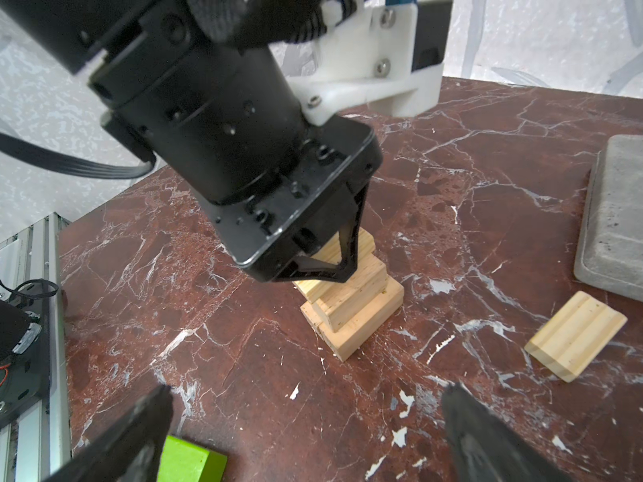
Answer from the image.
Q1. Depth check: is pixel [303, 325] in front of pixel [569, 72] from the camera's point of view?
A1. Yes.

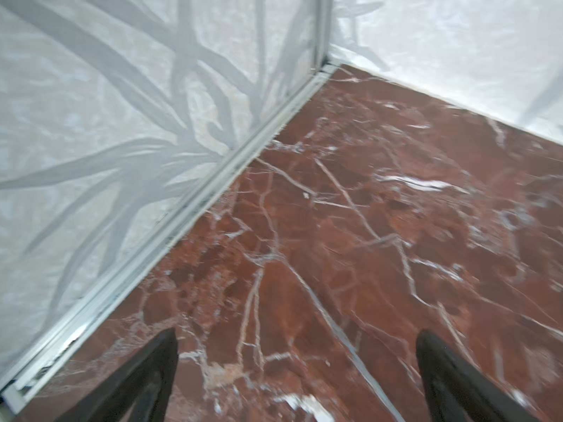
Q2. Depth check: is pixel [30, 32] in front of pixel [111, 98] from the camera's point of view?
A2. Yes.

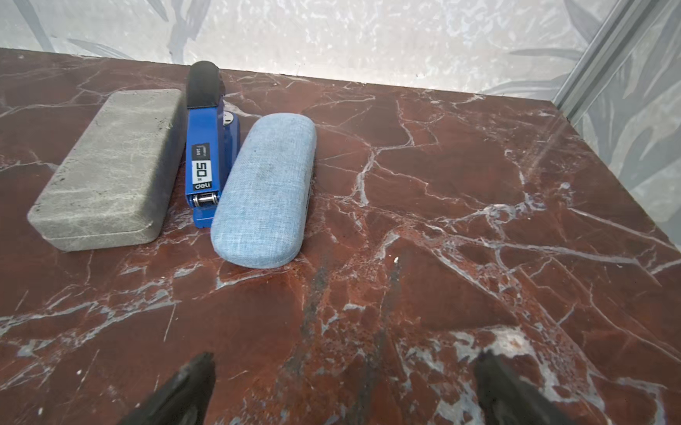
Q3. Depth check: is pixel [127, 326] in front of pixel [597, 109] from the camera's point of view?
A3. Yes.

